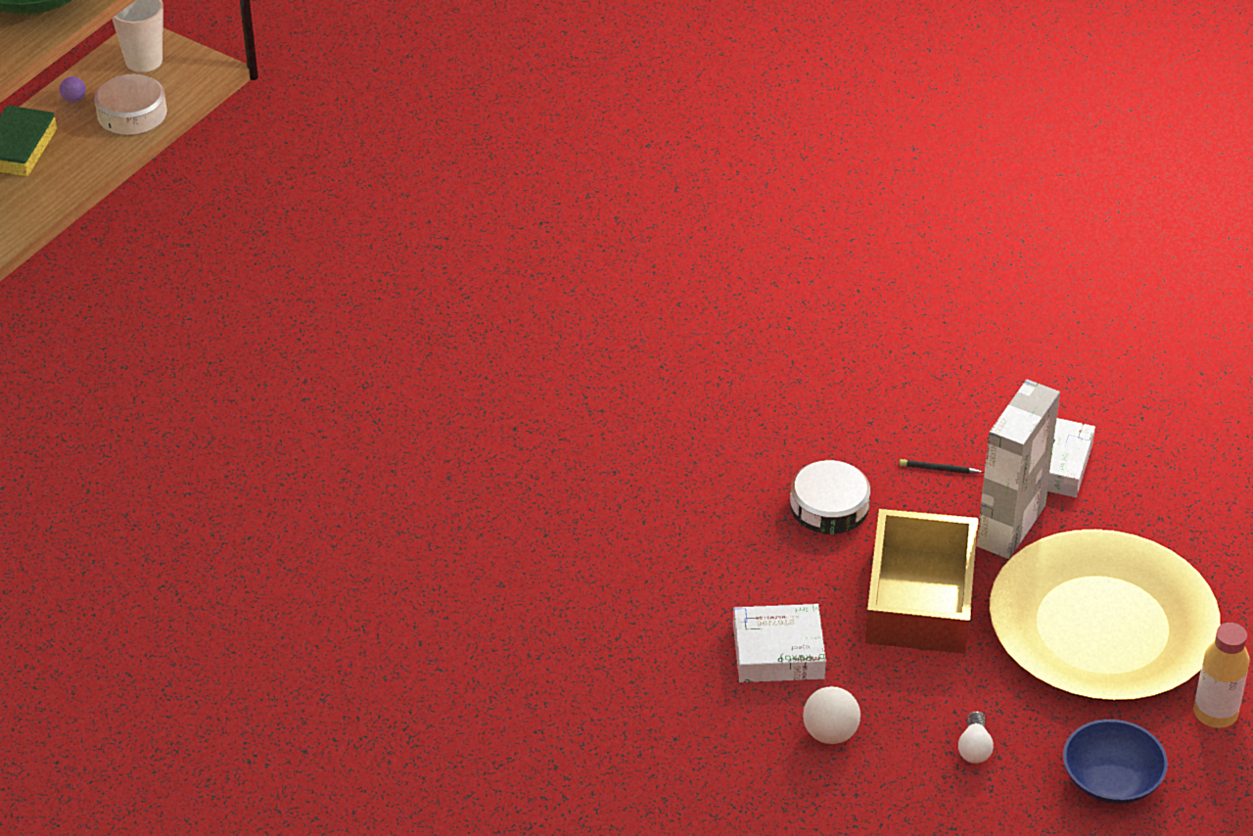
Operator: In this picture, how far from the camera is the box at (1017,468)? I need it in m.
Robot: about 3.11 metres
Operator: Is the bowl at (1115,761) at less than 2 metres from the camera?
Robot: no
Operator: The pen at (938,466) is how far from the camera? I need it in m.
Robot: about 3.30 metres
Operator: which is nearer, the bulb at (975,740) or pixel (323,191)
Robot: the bulb at (975,740)
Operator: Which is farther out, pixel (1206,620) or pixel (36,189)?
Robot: pixel (36,189)
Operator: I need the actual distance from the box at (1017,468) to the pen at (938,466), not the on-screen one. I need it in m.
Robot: about 0.19 metres
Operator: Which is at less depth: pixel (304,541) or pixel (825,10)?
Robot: pixel (304,541)
